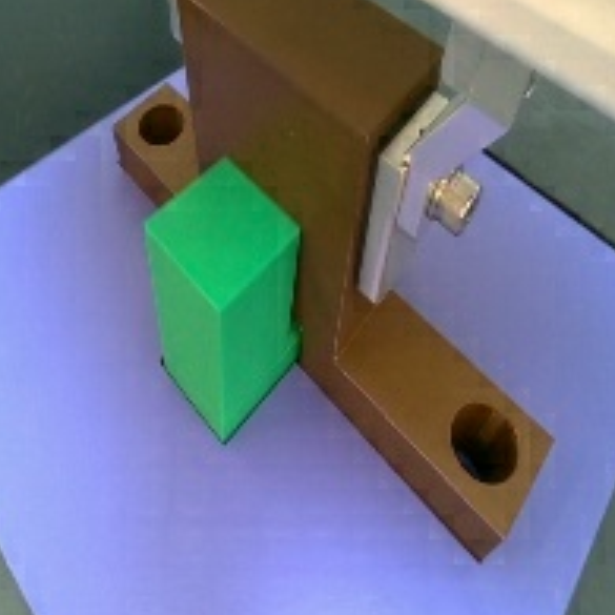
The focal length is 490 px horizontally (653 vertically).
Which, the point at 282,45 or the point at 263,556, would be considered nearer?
the point at 282,45

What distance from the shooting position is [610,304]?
0.209m

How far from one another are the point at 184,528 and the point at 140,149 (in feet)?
0.364

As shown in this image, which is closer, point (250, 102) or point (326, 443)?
point (250, 102)

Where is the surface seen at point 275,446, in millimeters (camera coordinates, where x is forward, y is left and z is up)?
(162, 11, -34)

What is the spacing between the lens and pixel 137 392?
0.536ft

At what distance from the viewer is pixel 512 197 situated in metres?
0.233

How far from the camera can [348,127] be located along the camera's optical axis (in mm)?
101

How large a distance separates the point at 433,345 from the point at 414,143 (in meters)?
0.068

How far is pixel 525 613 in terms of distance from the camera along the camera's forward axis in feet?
0.486

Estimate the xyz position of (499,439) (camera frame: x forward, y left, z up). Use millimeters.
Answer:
(158, -59, -31)

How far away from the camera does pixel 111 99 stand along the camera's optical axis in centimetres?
29.9

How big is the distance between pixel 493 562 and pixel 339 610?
1.93 inches

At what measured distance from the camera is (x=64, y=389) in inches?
6.30

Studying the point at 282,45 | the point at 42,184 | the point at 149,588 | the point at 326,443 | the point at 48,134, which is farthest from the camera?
the point at 48,134

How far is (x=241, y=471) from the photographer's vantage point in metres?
0.156

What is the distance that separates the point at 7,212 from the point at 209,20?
0.420 ft

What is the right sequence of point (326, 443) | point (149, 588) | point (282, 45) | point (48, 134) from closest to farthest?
point (282, 45) < point (149, 588) < point (326, 443) < point (48, 134)

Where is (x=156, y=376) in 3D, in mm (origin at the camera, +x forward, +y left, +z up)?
(167, 52, -18)

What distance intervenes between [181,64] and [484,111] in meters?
0.280

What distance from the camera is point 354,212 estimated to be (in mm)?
113

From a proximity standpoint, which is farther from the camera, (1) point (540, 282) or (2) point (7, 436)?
(1) point (540, 282)

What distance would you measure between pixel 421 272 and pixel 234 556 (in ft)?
0.366
